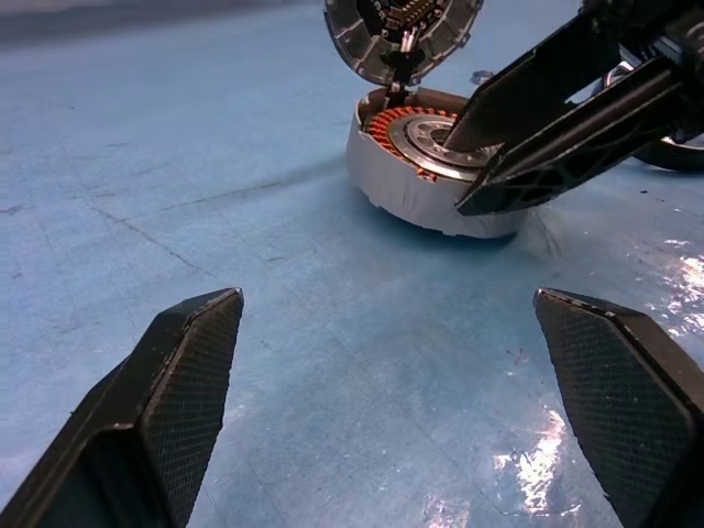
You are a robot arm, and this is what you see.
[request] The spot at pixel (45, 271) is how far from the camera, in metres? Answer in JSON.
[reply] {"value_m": 0.185}
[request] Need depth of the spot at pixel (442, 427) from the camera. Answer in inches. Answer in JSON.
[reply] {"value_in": 5.3}
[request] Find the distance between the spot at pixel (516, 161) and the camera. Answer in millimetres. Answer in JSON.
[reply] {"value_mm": 150}
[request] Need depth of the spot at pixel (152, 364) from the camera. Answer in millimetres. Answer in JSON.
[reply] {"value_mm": 69}
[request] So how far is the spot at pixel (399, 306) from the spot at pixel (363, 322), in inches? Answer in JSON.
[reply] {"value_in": 0.7}
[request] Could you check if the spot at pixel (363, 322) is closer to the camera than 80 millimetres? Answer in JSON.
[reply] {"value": false}
